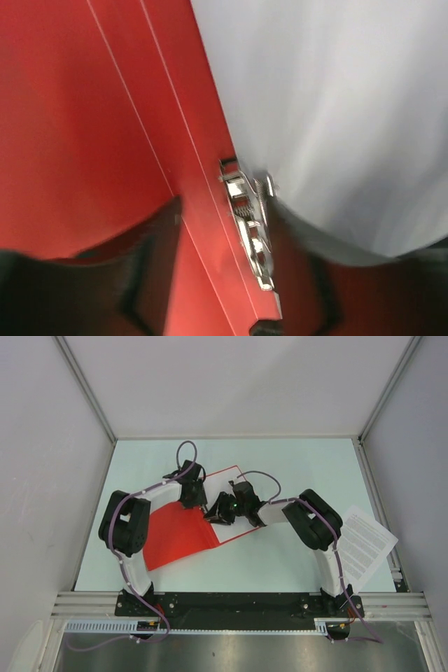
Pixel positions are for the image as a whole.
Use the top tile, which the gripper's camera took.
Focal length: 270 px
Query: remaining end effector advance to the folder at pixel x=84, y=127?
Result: 13 millimetres
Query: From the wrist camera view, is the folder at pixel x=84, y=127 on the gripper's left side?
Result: yes
